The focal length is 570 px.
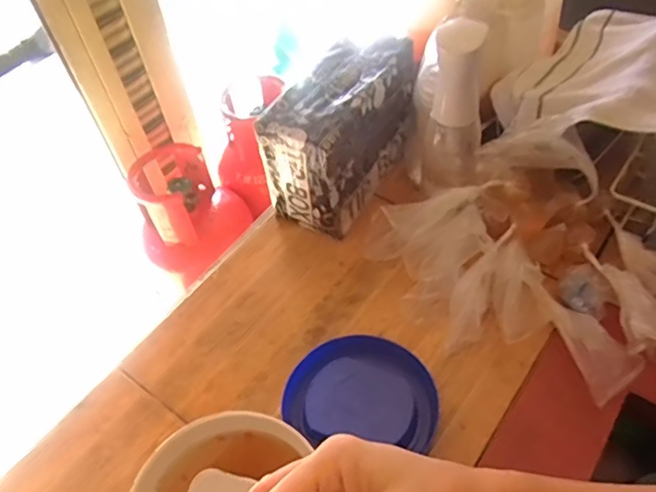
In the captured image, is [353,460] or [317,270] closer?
[353,460]

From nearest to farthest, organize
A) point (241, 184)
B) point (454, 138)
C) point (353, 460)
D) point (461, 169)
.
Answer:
point (353, 460)
point (454, 138)
point (461, 169)
point (241, 184)

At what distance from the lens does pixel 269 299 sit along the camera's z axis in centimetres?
71.9

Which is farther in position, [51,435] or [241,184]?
[241,184]

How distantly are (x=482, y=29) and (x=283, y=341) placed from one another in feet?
1.333

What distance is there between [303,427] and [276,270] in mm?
225

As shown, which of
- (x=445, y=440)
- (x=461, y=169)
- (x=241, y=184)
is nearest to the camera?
(x=445, y=440)

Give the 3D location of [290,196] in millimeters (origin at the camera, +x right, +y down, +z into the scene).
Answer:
(-48, -64, 733)

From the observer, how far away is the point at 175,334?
0.698 metres

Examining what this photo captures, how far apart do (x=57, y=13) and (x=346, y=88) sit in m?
0.703

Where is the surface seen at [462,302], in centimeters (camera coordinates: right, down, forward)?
(15.6, 6.6, 66.2)

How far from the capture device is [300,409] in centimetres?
60.5

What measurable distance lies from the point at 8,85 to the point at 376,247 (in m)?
2.389

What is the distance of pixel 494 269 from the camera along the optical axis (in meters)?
0.672

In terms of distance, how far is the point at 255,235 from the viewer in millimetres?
786

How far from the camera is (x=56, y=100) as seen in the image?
206.6cm

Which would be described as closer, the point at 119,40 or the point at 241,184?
the point at 119,40

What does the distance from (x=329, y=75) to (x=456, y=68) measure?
198 millimetres

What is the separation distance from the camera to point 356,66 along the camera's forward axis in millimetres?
721

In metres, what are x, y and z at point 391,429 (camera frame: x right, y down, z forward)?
(0.065, 0.188, 0.584)

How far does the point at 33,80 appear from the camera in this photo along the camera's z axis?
7.762 feet

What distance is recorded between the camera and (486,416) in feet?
1.993

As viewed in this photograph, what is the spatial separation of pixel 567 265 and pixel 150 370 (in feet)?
1.715
